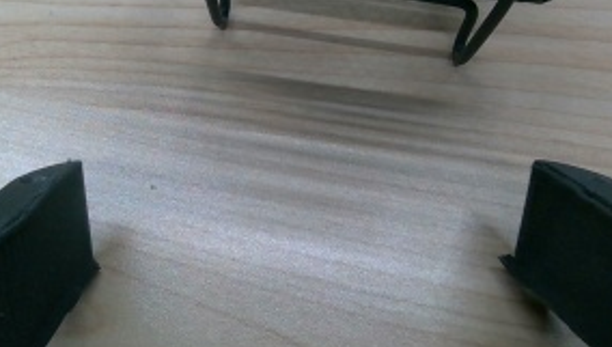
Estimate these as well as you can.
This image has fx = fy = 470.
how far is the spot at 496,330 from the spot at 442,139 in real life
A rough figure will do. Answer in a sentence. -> The real-world distance between the spot at 442,139 and the spot at 496,330 is approximately 4 centimetres.
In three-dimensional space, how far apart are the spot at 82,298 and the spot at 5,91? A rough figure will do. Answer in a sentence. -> The direct distance between the spot at 82,298 and the spot at 5,91 works out to 6 centimetres.
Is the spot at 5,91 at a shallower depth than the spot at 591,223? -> No
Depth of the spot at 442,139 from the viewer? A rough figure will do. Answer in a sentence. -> The distance from the camera to the spot at 442,139 comes out to 11 centimetres.
